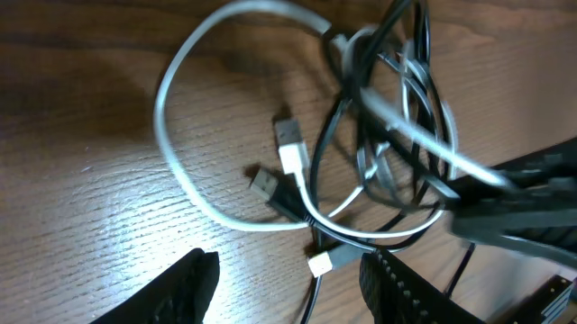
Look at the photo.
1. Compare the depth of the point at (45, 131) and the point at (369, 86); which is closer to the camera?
point at (45, 131)
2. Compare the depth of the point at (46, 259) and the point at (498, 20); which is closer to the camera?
point at (46, 259)
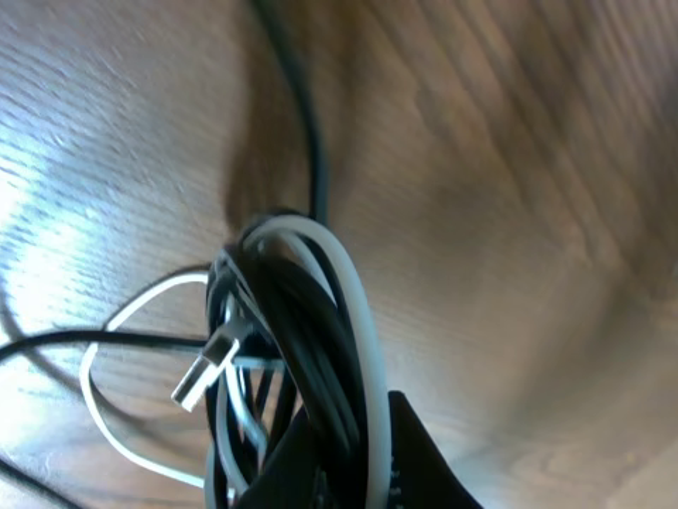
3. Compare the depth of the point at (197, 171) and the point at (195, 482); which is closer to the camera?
point at (197, 171)
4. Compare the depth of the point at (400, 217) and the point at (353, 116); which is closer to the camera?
point at (353, 116)
